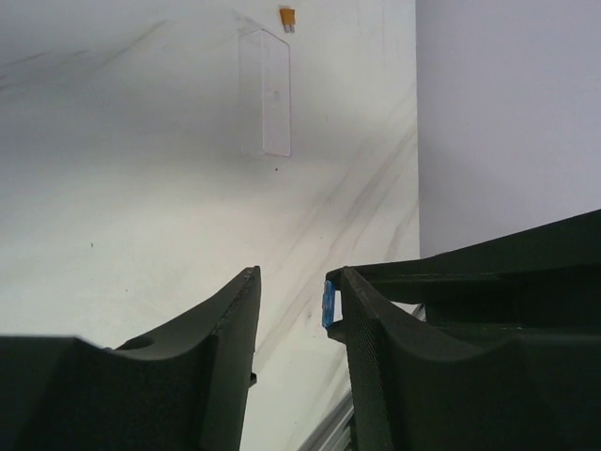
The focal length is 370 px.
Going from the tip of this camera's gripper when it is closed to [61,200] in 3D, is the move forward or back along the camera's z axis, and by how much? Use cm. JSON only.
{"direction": "forward", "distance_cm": 2.8}

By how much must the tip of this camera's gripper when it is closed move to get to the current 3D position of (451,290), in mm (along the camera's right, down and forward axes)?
(74, 11, 15)

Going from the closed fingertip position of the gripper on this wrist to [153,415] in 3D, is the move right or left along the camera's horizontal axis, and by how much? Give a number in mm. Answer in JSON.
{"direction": "left", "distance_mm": 17}

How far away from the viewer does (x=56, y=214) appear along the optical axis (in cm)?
17.7

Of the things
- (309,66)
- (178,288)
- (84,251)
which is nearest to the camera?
(84,251)

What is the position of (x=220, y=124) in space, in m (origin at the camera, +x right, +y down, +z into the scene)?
(-0.058, -0.074, 0.264)

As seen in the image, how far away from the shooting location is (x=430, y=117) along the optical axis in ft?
2.28

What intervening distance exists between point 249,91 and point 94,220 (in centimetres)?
15.7

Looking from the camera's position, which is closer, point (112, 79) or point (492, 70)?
point (112, 79)

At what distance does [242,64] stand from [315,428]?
369mm

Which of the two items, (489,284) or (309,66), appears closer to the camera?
(489,284)

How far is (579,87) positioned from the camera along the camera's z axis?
0.57 meters

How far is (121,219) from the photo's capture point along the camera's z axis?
0.20 meters

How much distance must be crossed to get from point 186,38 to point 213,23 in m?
0.03

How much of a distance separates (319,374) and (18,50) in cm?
36.7

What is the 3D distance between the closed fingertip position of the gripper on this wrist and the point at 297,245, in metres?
0.20

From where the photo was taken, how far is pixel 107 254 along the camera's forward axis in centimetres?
19.8

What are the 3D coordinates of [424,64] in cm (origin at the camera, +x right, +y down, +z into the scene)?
(23.6, -30.9, 69.2)

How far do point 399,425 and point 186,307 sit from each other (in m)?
0.20

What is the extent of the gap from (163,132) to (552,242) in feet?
0.70

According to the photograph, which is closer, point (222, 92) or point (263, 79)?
point (222, 92)

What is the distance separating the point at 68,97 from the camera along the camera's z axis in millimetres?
179

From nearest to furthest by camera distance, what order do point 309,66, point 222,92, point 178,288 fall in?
point 178,288
point 222,92
point 309,66

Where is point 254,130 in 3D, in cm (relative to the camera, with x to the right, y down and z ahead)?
(-3.7, -7.8, 29.6)

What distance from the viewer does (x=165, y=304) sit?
0.23 metres

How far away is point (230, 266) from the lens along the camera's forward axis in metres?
0.28

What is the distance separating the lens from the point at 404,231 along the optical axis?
63.1 centimetres
